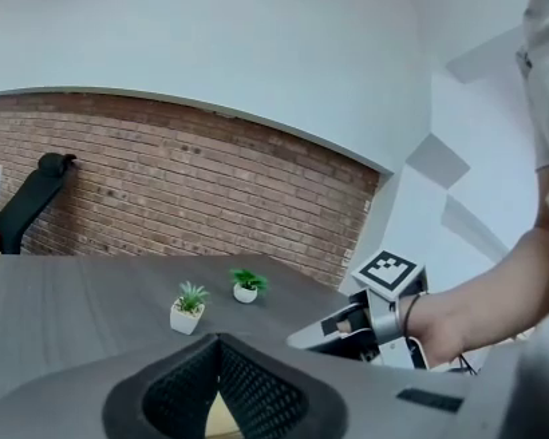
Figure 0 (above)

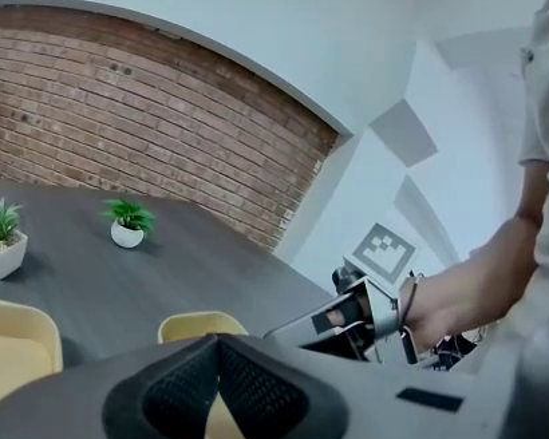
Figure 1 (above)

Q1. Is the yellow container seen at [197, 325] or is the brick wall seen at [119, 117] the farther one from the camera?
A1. brick wall

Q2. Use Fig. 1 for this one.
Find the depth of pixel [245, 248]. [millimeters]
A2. 687

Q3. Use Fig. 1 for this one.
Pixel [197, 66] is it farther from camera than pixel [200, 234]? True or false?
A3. true

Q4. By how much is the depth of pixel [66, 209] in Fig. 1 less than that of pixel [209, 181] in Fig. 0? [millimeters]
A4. 774

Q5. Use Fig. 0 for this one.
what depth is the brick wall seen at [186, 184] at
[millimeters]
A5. 1019

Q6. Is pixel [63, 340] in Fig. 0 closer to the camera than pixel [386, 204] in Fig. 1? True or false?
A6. true

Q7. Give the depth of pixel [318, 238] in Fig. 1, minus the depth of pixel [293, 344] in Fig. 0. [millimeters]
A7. 813

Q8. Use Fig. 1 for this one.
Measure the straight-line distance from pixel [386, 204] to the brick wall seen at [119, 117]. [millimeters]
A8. 1429

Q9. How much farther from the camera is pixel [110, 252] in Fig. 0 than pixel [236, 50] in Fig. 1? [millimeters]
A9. 261

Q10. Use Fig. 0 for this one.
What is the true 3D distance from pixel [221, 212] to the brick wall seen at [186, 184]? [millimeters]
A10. 250

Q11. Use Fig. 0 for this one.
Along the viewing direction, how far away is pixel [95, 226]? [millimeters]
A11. 904

